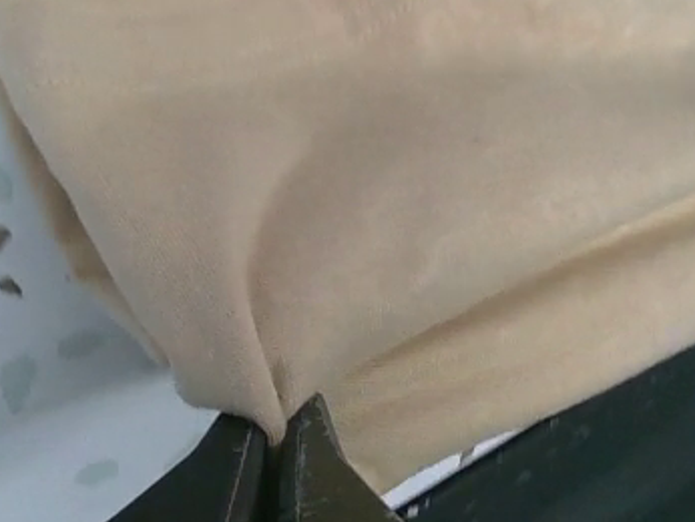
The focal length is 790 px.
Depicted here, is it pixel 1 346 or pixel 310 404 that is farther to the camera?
pixel 1 346

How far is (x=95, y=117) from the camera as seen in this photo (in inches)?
6.81

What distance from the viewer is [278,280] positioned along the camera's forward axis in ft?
0.464

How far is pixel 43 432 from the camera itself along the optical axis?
0.196 m

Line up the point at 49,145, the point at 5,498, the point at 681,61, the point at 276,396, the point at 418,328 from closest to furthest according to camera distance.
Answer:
1. the point at 276,396
2. the point at 418,328
3. the point at 49,145
4. the point at 5,498
5. the point at 681,61

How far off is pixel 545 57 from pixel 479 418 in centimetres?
10.7

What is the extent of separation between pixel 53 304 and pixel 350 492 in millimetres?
125

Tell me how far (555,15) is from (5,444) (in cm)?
18.4

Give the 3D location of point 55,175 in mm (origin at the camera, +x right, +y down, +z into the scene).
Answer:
(-65, -19, 173)

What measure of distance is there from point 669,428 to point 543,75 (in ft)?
0.579

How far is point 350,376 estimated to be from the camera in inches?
5.89

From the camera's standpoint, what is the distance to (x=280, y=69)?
0.649ft

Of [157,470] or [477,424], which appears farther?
[157,470]

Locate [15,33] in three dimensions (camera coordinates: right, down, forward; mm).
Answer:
(-74, -50, 171)

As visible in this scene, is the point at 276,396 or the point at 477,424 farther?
the point at 477,424

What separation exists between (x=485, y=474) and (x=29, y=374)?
157 mm

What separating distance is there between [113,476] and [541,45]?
6.51 inches

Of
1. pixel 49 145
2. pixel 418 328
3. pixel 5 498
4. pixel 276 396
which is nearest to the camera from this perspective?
pixel 276 396

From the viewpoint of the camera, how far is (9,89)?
173 millimetres

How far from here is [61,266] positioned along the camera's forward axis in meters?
0.193

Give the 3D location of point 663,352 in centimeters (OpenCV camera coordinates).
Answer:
(7.2, 2.1, 18.0)

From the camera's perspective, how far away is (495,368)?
0.535 ft

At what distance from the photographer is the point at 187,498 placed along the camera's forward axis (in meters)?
0.090
